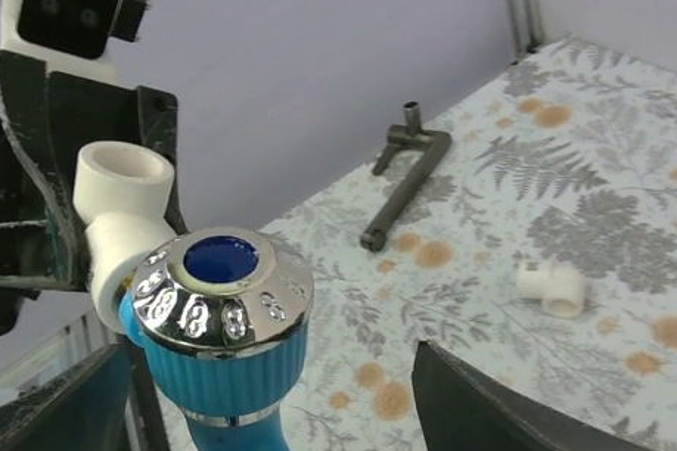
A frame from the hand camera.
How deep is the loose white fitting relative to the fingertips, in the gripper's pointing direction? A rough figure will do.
Approx. 10 in.

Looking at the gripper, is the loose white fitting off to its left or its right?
My answer: right.

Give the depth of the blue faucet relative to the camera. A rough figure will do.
Roughly 6 in.

